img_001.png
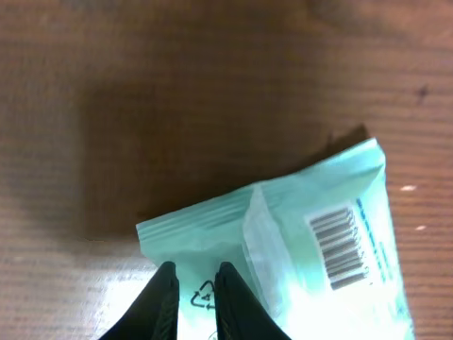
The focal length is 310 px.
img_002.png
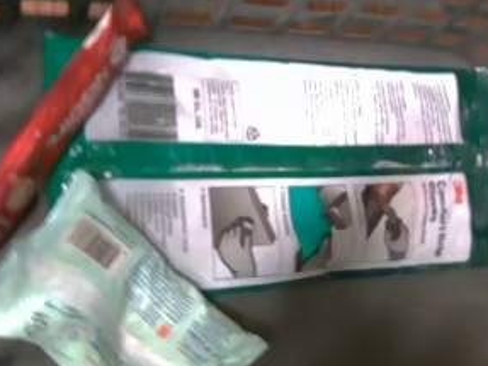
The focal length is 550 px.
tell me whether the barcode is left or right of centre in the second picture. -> left
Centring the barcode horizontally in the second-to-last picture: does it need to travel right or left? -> left
